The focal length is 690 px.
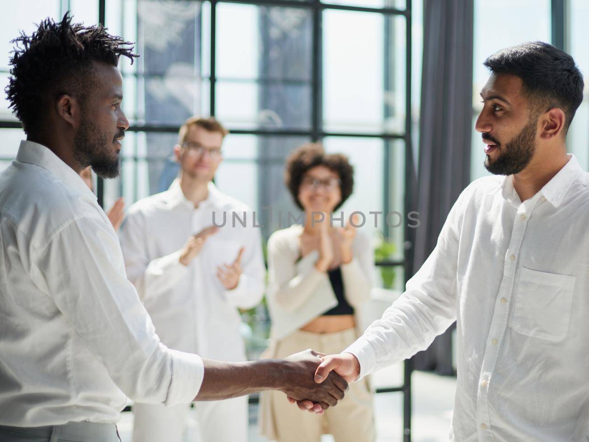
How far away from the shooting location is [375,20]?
321cm

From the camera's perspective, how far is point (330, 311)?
2.89 meters

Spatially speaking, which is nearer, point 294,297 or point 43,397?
point 43,397

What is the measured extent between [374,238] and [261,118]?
2.59 feet

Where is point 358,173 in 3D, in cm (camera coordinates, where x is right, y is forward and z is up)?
(31, 326, 23)

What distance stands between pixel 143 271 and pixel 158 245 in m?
0.13

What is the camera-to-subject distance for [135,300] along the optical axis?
146cm

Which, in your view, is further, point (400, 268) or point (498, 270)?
point (400, 268)

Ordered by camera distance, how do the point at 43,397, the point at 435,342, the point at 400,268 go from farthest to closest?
the point at 435,342
the point at 400,268
the point at 43,397

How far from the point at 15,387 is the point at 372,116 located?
225cm

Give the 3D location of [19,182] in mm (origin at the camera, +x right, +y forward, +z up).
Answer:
(-569, 1437, 81)

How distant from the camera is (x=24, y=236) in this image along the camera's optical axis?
1.37 m

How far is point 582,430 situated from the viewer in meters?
1.52

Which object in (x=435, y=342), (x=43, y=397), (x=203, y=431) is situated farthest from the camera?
(x=435, y=342)

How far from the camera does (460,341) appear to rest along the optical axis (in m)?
1.73

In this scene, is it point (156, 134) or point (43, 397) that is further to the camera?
point (156, 134)

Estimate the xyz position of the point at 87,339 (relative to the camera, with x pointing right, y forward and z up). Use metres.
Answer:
(-0.42, 1.40, -0.24)

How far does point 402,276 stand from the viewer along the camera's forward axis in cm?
328

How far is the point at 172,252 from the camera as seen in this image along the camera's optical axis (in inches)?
117

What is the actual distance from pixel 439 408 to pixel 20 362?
4.11 m

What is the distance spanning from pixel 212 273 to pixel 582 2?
4081mm

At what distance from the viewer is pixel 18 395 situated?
1394 millimetres

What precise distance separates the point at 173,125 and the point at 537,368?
205 centimetres
